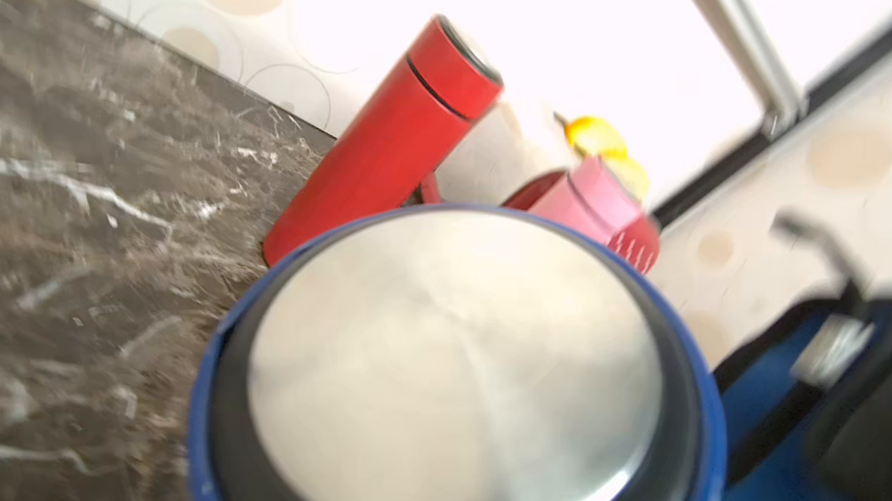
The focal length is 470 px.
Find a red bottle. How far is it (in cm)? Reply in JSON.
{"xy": [444, 86], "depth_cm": 29.5}
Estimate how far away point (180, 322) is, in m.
0.299
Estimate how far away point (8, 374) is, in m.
0.225
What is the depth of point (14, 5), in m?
0.361
